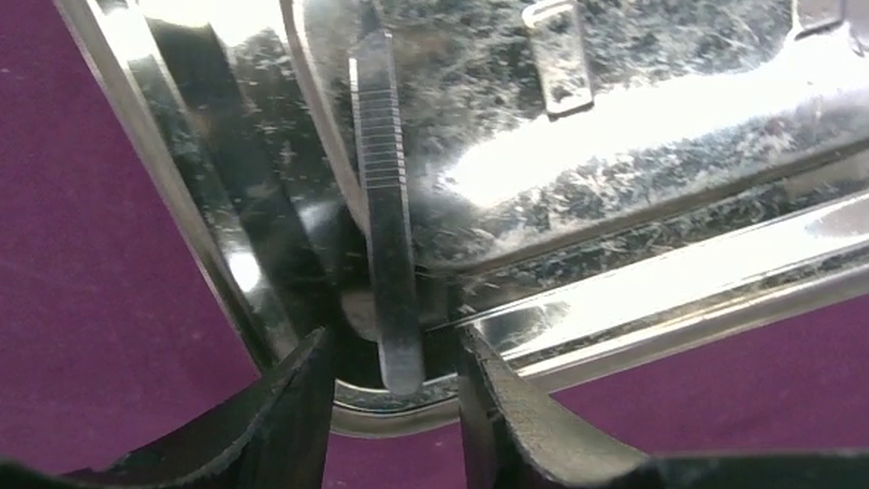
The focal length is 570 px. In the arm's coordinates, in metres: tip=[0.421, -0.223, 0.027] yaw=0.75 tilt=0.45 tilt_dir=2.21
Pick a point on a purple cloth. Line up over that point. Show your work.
Purple cloth: pixel (94, 344)
Going straight down, the gripper lands at: (397, 329)
Error right in the picture ≈ -0.081 m
Error up in the picture ≈ -0.005 m
Picture right, in the arm's axes = (cos(yaw), sin(yaw)) = (cos(0.75), sin(0.75)) = (0.732, 0.682)
Picture up, in the arm's axes = (-sin(yaw), cos(yaw)) = (-0.682, 0.732)
Move = error right · picture right + error up · picture up = -0.081 · (0.732, 0.682) + (-0.005) · (-0.682, 0.732) = (-0.056, -0.059) m
New position = tip + move = (0.421, -0.223) + (-0.056, -0.059) = (0.365, -0.282) m
Length of the move = √((-0.056)² + (-0.059)²) = 0.081 m
Lined up already (within 0.02 m)? 0.081 ≥ 0.02, so no
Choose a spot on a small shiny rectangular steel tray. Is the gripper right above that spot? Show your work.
Small shiny rectangular steel tray: pixel (643, 66)
Going straight down, the gripper lands at: (397, 329)
Error right in the picture ≈ 0.058 m
Error up in the picture ≈ 0.066 m
Picture right, in the arm's axes = (cos(yaw), sin(yaw)) = (cos(0.75), sin(0.75)) = (0.732, 0.682)
Picture up, in the arm's axes = (-sin(yaw), cos(yaw)) = (-0.682, 0.732)
Move = error right · picture right + error up · picture up = 0.058 · (0.732, 0.682) + 0.066 · (-0.682, 0.732) = (-0.003, 0.088) m
New position = tip + move = (0.421, -0.223) + (-0.003, 0.088) = (0.418, -0.135) m
Length of the move = √((-0.003)² + 0.088²) = 0.088 m
Lined up (within 0.02 m)? 0.088 ≥ 0.02, so no
